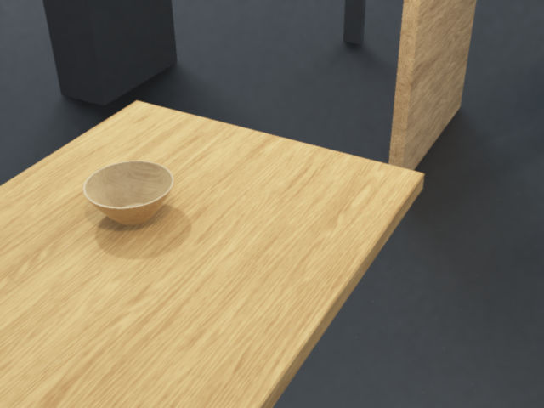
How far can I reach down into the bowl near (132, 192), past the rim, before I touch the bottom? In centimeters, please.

4.9 cm

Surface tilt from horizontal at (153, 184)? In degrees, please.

55 degrees

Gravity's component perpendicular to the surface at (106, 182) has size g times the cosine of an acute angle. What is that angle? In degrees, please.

58 degrees

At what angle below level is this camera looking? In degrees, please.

34 degrees

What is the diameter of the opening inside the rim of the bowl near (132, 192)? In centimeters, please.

11.5 cm

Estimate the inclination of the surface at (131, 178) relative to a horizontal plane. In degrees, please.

56 degrees

